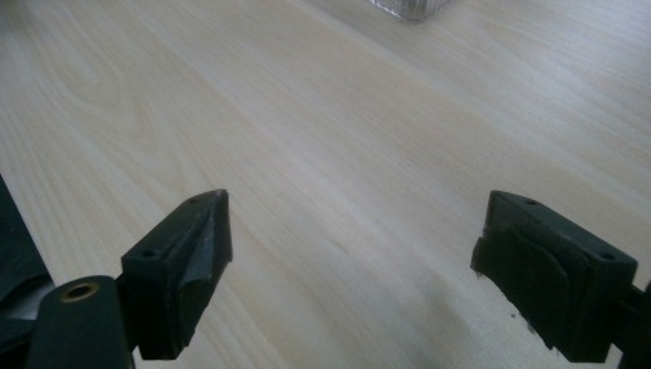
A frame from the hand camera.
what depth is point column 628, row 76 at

6.8 inches.

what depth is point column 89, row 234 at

5.8 inches.

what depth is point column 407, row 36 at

7.8 inches.

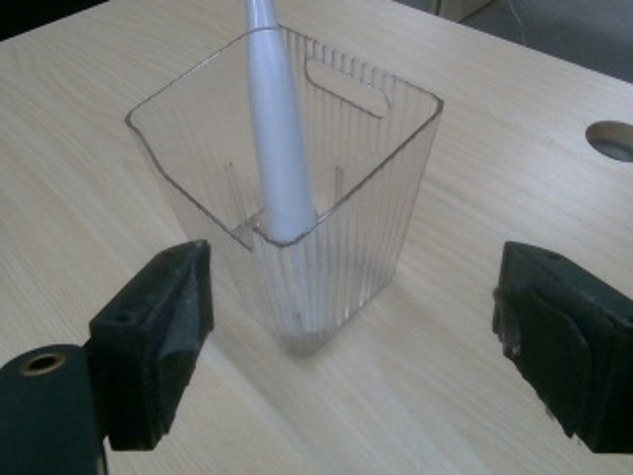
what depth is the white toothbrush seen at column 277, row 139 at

7.9 inches.

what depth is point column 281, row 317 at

7.9 inches.

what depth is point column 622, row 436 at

2.7 inches.

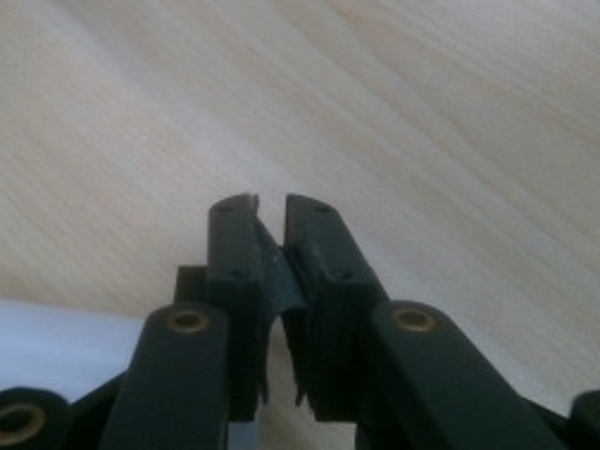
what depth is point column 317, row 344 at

3.1 inches.

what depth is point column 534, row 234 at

5.4 inches.

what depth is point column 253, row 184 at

5.4 inches.

